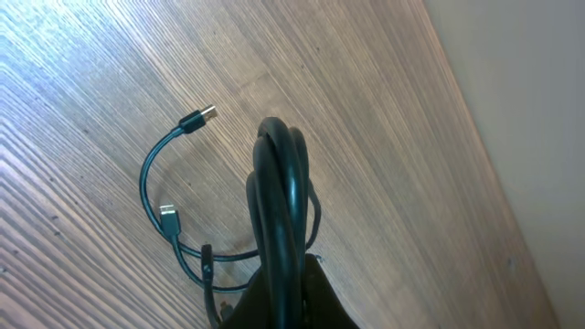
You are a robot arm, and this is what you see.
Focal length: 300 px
measured depth of point (166, 247): 12.0 inches
point (528, 50)-point (211, 70) closer to camera: Point (211, 70)
less depth (point (518, 221) vs point (206, 194)): Point (206, 194)
spatial distance point (518, 221) to point (147, 133): 27.9 inches
point (196, 251) distance from viewpoint: 12.5 inches
